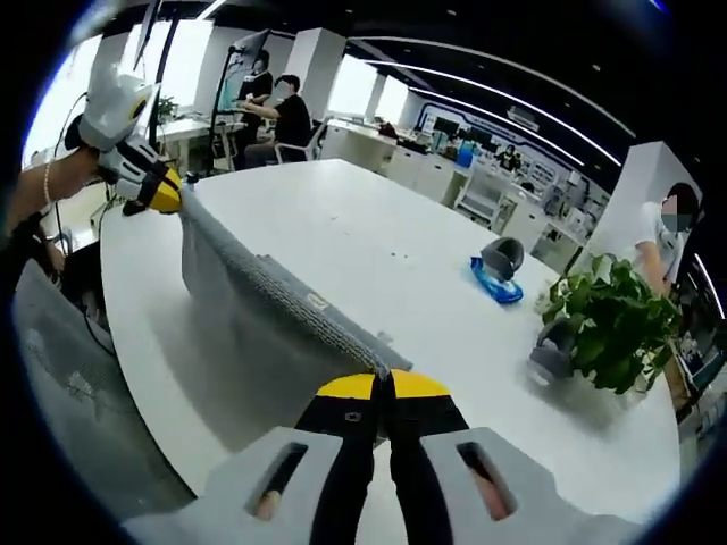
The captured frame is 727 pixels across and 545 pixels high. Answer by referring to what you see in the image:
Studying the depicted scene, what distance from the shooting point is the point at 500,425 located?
27.3 cm

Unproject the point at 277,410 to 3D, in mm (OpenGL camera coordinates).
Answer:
(-115, -169, -226)

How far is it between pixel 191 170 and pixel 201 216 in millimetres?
2940

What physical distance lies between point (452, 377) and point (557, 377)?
0.23m

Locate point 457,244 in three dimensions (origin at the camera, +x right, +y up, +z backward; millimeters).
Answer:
(261, 68, -744)

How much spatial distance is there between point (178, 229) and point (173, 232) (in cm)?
1.6

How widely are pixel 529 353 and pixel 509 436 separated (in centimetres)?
22.0

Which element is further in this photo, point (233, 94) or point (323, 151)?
point (323, 151)

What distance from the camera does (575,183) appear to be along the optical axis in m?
4.19

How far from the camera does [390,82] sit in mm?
5055

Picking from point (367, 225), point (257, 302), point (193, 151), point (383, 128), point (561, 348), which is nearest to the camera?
point (257, 302)

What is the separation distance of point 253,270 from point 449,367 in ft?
1.08

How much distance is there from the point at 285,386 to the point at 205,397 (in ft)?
0.35

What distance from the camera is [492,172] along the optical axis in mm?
2308

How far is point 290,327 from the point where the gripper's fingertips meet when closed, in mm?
64

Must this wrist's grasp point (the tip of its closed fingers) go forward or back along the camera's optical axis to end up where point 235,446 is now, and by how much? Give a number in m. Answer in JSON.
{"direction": "forward", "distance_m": 0.043}

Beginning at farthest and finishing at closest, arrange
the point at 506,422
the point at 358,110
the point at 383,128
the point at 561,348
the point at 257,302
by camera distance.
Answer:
the point at 358,110, the point at 383,128, the point at 561,348, the point at 506,422, the point at 257,302

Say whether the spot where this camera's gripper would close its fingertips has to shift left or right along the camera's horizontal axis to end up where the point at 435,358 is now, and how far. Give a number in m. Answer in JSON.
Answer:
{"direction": "right", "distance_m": 0.084}

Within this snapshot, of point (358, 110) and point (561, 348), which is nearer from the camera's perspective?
point (561, 348)

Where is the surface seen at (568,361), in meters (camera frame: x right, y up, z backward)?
(0.343, -0.172, -0.301)

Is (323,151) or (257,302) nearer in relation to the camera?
(257,302)

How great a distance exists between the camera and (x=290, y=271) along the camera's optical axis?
16.74 inches

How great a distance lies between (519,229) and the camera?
7.528 ft

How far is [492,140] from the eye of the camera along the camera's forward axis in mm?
5015

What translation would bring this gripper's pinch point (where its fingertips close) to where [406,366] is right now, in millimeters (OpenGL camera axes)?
(33, -93, -203)

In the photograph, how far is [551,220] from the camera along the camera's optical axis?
7.373 ft

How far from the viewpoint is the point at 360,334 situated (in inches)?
13.94
